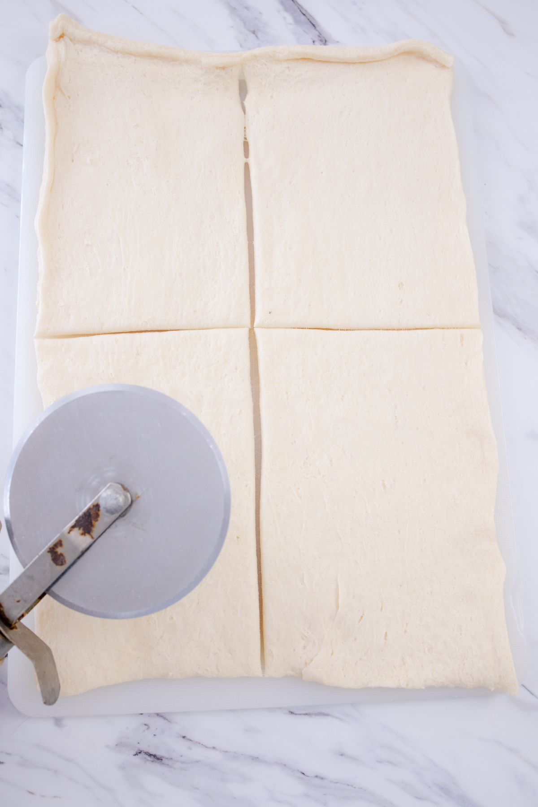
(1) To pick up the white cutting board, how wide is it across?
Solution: Something like 23.6 cm.
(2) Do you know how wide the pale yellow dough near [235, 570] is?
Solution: Looks like 10.0 cm.
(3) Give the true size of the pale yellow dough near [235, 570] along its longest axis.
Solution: 15.2 cm, roughly.
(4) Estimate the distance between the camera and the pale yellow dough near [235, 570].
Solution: Around 27.5 cm.
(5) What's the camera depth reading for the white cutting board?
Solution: It's 28.4 cm away.
